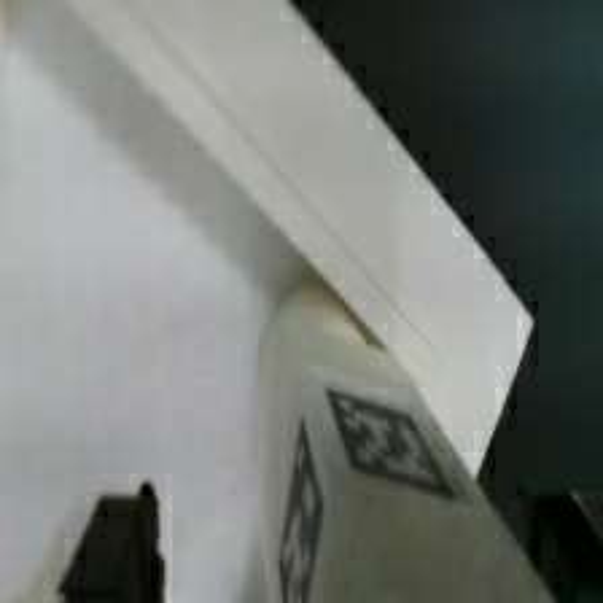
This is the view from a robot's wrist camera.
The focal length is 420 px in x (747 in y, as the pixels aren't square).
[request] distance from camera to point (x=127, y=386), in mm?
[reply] 130 mm.
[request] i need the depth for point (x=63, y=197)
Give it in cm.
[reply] 11.9 cm.
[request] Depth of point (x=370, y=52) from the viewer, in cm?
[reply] 13.2 cm.
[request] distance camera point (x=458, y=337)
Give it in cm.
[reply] 11.9 cm.
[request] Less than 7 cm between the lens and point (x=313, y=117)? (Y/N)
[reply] N.
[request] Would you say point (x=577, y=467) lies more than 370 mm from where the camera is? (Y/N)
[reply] N.
